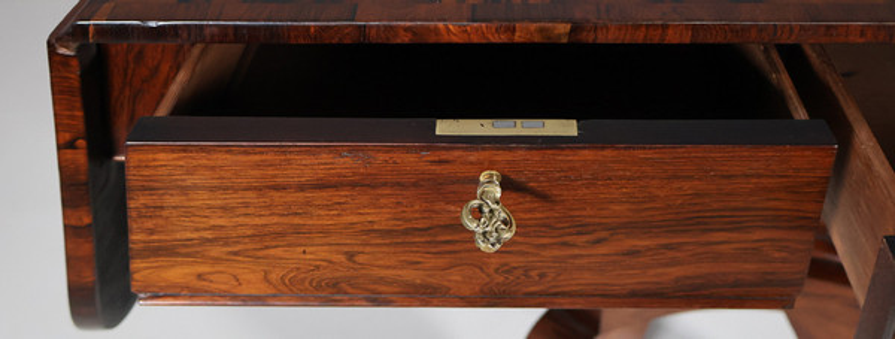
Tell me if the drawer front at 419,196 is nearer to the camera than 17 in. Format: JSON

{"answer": false}

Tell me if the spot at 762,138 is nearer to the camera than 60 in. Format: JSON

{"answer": true}

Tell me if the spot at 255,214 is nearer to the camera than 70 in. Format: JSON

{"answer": true}

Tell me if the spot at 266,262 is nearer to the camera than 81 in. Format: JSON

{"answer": true}

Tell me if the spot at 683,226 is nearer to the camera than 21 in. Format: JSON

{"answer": false}

